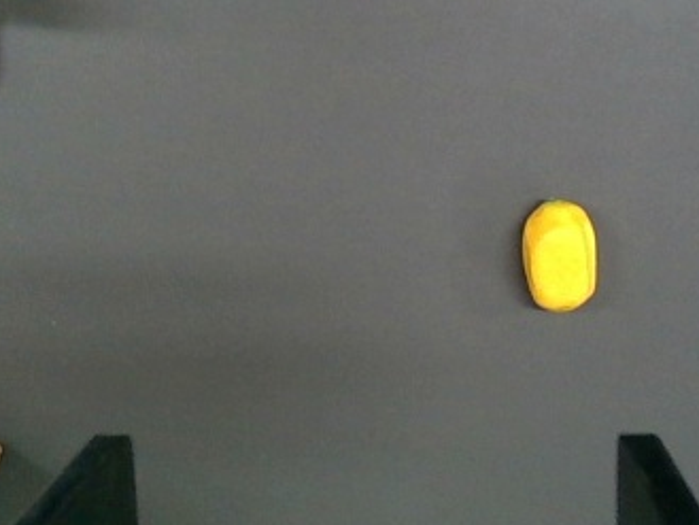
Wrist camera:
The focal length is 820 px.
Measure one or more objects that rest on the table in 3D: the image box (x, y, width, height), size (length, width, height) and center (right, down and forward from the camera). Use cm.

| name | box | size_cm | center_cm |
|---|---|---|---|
| yellow computer mouse | [523, 200, 74, 112] | [7.5, 4.9, 4.1] | [15.0, -0.7, 58.3] |

